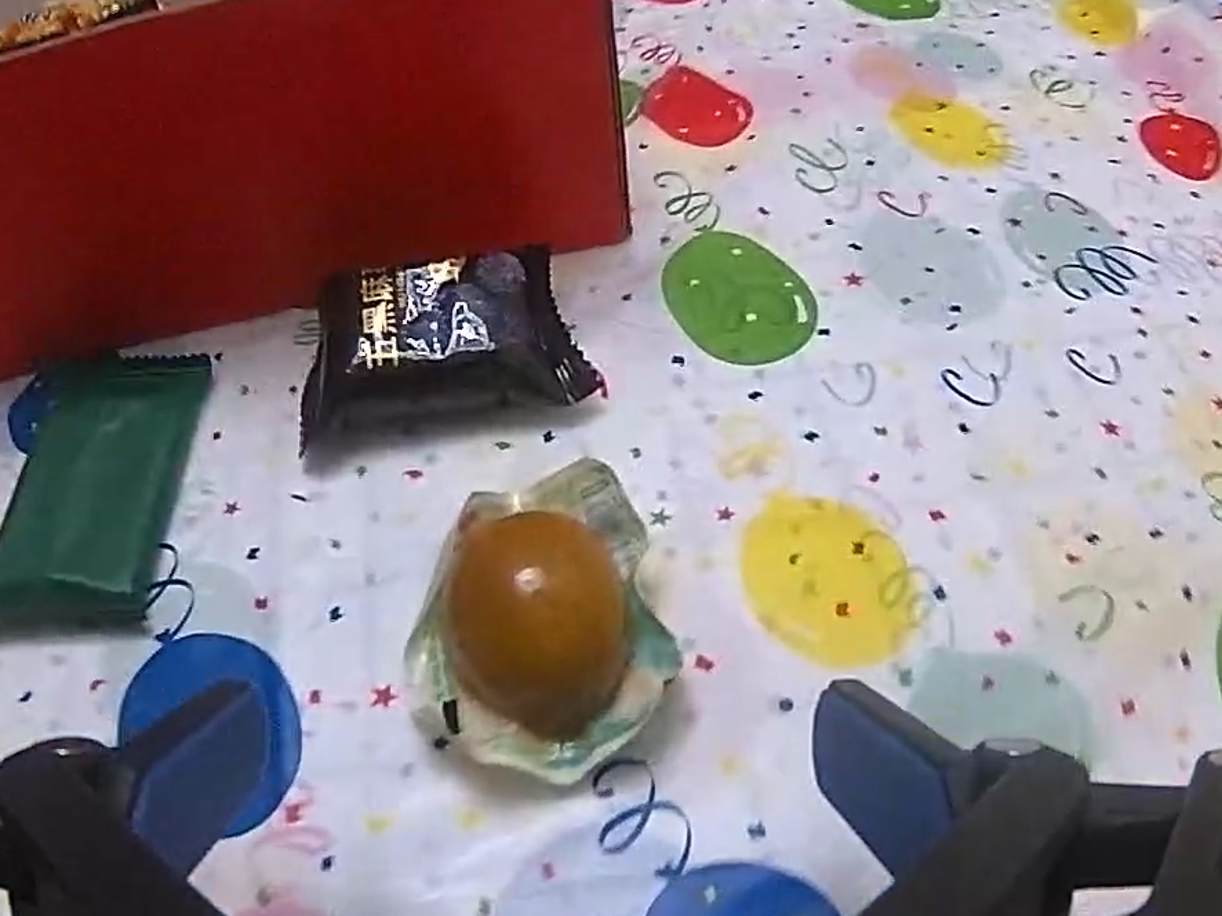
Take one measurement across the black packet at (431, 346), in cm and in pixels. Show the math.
Actual size ≈ 6.6 cm
Edges: (308, 373), (563, 318)
Size in the image = √((563 - 308)² + (373 - 318)²) = 261 px
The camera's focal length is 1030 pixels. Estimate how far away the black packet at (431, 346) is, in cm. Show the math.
Depth = focal length × actual size / size in the image = 1030 × 6.6 / 261 = 26.0 cm
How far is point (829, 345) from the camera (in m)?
0.265
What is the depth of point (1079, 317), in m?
0.264
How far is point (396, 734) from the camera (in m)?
0.205
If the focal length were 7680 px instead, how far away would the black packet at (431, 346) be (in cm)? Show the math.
Depth = focal length × actual size / size in the image = 7680 × 6.6 / 261 = 194.2 cm
